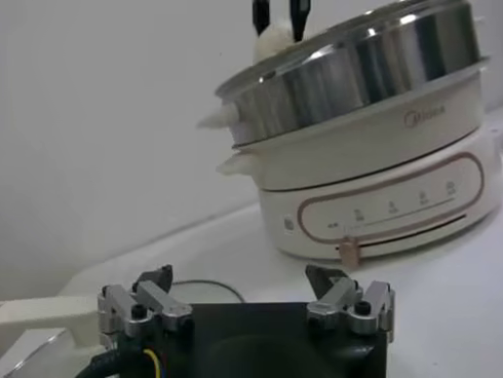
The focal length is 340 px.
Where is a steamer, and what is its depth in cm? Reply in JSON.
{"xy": [358, 76], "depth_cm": 28.2}
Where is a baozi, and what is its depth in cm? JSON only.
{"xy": [272, 42], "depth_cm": 38.9}
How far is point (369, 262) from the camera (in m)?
0.34
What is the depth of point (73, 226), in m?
0.74
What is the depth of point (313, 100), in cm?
30.1
